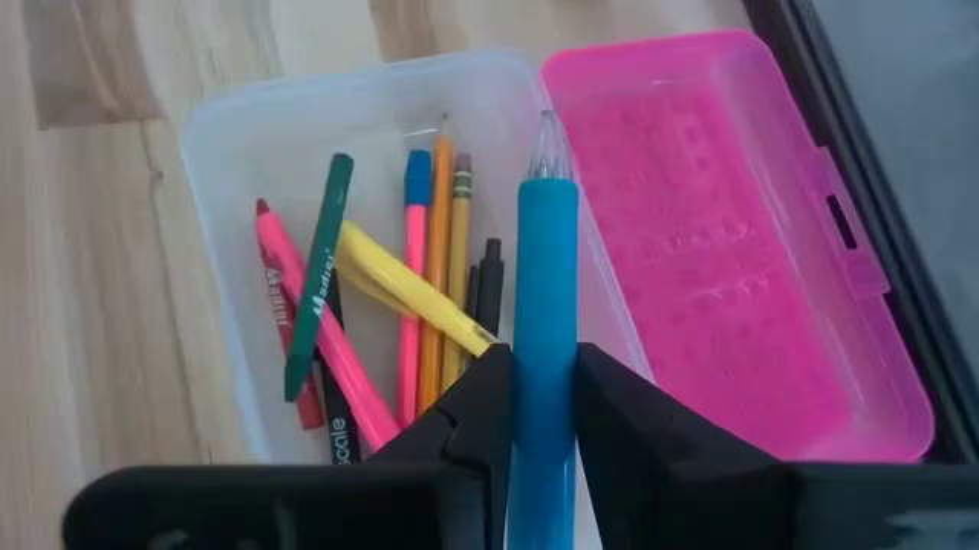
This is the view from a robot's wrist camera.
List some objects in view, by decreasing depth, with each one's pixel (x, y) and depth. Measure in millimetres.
- pink plastic lid: [751, 283]; 248 mm
- pink highlighter: [418, 181]; 203 mm
- black marker: [491, 266]; 202 mm
- black marker: [471, 298]; 199 mm
- clear plastic box: [276, 142]; 197 mm
- yellow pencil: [453, 361]; 189 mm
- orange pencil: [429, 387]; 184 mm
- yellow marker: [357, 249]; 180 mm
- red marker: [309, 408]; 178 mm
- black marker: [343, 434]; 176 mm
- green marker: [321, 255]; 173 mm
- pink highlighter: [377, 422]; 168 mm

